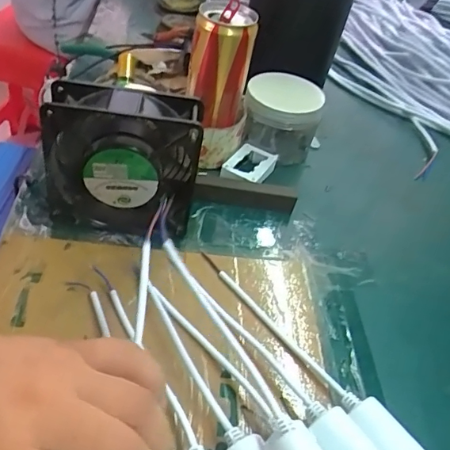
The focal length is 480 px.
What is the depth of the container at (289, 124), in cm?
52.9
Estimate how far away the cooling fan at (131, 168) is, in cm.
39.3
